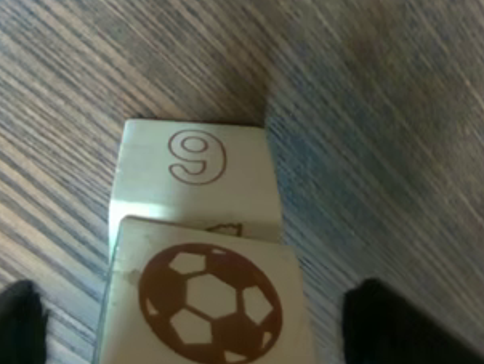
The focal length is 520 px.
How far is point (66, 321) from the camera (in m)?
0.151
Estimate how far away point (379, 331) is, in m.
0.082
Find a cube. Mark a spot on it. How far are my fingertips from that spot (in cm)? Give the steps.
Where the fingertips would meet: pixel (196, 308), depth ≈ 9.5 cm
Cube: pixel (205, 342), depth ≈ 6.7 cm
Forward = object depth − fingertip depth = 6.7 − 9.5 = -2.8 cm
Right of the fingertips ≈ 0.2 cm
Down from the fingertips ≈ -0.6 cm
Straight-line distance = √(forward² + right² + down²) = √((-2.8)² + 0.2² + (-0.6)²) = 2.9 cm
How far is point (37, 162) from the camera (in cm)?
11.9
